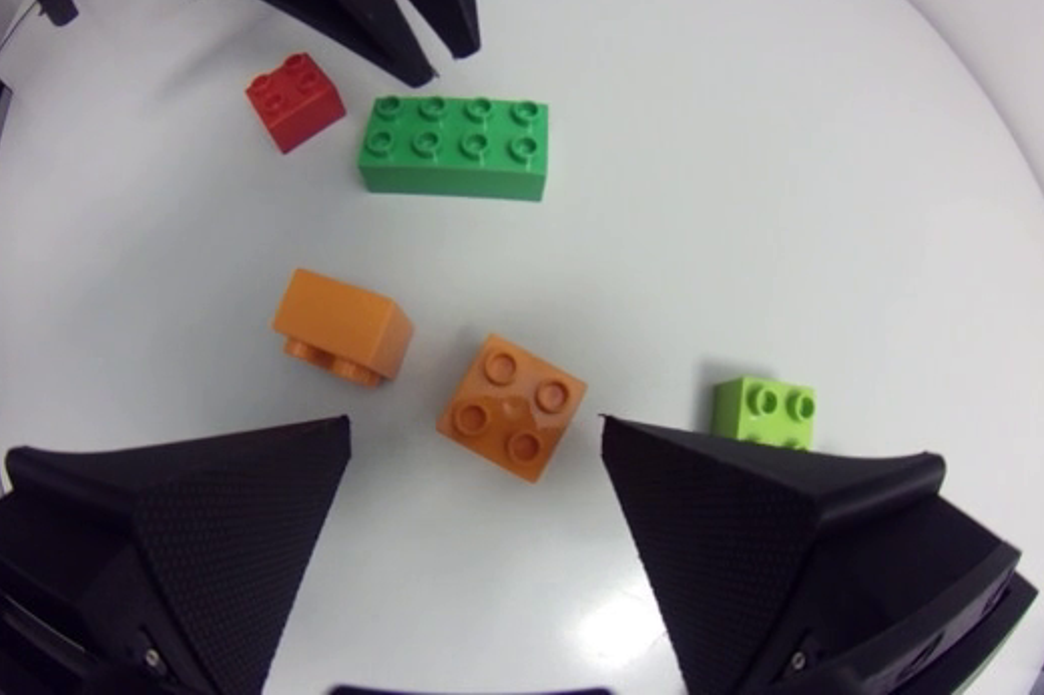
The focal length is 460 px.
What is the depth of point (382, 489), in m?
0.134
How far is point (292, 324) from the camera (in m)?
0.116
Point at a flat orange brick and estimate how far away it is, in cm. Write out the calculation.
Position in the image: (514, 406)
Edge pixels: (460, 379), (562, 435)
Size in the image = √((562 − 460)² + (435 − 379)²) = 116 px
Actual size ≈ 3.2 cm
Depth = focal length × actual size ÷ size in the image = 460 × 3.2 ÷ 116 = 12.7 cm
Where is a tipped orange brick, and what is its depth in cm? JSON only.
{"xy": [346, 328], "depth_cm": 11.6}
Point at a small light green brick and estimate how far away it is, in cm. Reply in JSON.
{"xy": [763, 406], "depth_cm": 12.0}
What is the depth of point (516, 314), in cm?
14.8
